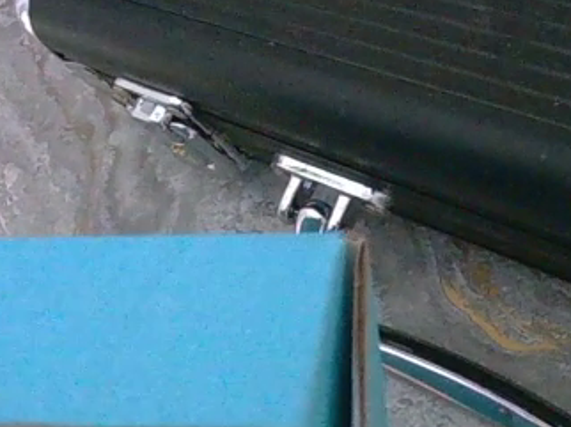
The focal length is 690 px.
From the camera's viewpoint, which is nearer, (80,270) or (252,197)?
(80,270)

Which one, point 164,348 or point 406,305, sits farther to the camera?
point 406,305

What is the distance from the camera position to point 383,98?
5.44 inches

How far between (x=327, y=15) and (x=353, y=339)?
0.318ft

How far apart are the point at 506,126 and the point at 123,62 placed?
102 millimetres

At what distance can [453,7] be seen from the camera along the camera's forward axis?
0.14 meters

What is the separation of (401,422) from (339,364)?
12.0 cm

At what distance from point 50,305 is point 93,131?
19.8cm

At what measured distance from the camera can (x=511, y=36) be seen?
0.426ft

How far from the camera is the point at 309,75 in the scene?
148 millimetres

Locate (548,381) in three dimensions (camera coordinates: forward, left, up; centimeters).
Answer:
(16.5, -6.5, -4.2)

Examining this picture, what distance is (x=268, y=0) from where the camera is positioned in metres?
0.16

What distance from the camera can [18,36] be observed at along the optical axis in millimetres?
299

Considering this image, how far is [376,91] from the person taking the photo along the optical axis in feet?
0.46

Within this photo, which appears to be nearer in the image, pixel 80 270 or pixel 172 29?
pixel 80 270

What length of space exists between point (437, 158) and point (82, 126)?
16.7cm

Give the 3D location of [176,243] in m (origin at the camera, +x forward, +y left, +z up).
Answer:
(0.077, 0.012, -0.003)

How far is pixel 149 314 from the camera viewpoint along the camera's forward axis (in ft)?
0.22

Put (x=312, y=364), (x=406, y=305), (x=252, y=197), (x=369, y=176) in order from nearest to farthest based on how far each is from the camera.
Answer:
1. (x=312, y=364)
2. (x=369, y=176)
3. (x=406, y=305)
4. (x=252, y=197)

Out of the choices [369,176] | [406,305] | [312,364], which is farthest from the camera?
[406,305]

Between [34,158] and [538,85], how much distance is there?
0.20 meters

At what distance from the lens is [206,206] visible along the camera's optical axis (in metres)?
0.23

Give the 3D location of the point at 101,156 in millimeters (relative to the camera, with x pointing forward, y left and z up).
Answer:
(254, 65, 20)
